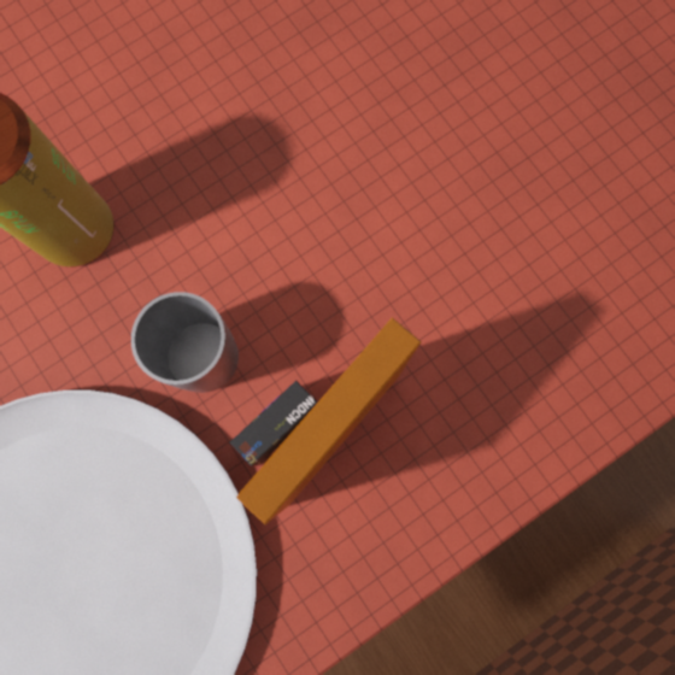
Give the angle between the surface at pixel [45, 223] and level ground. 90°
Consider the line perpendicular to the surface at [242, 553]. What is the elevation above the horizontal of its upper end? 56°
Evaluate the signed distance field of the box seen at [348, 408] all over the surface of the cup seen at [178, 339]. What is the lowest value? 2.3 inches
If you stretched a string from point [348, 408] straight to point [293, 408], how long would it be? 4.1 inches
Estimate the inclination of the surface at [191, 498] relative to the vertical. 90°
